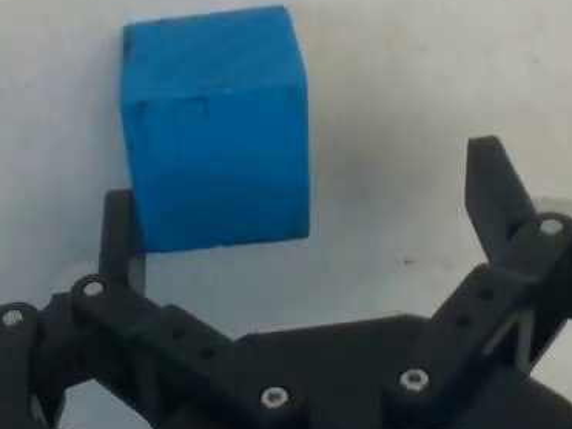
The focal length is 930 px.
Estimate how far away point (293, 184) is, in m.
0.253
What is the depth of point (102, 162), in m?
0.305
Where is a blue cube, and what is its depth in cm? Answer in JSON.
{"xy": [213, 96], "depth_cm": 23.7}
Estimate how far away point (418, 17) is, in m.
0.277
